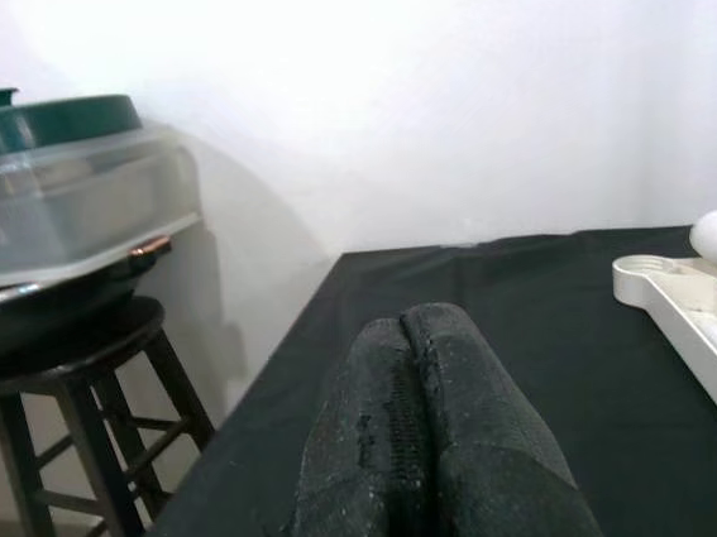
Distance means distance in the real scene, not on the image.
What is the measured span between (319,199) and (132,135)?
0.891 ft

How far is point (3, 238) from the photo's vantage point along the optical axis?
595 mm

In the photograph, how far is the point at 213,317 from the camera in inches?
35.54

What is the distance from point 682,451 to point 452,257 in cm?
41.9

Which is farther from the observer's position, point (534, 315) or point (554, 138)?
point (554, 138)

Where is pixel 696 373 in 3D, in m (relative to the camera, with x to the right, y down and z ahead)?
(0.244, 0.076, 0.358)

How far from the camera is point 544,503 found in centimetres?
5.7

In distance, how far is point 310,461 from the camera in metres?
0.064

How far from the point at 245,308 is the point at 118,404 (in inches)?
9.99

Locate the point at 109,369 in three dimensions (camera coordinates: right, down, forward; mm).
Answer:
(-327, 134, 680)

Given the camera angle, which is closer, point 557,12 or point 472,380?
point 472,380

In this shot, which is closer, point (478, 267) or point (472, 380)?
point (472, 380)

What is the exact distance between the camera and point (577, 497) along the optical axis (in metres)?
0.060

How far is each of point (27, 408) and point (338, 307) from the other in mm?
533

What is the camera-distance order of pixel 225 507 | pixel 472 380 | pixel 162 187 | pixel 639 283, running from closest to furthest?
pixel 472 380, pixel 225 507, pixel 639 283, pixel 162 187

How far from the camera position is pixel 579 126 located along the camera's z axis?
26.57 inches

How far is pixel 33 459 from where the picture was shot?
76.1 centimetres

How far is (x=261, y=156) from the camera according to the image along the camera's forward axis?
2.600 feet

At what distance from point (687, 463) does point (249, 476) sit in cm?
27.0

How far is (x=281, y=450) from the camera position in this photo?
36.2cm

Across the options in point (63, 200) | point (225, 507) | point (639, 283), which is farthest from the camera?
point (63, 200)

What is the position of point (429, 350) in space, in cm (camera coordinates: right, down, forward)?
(1.1, 1.2, 7.6)

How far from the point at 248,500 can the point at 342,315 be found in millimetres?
271
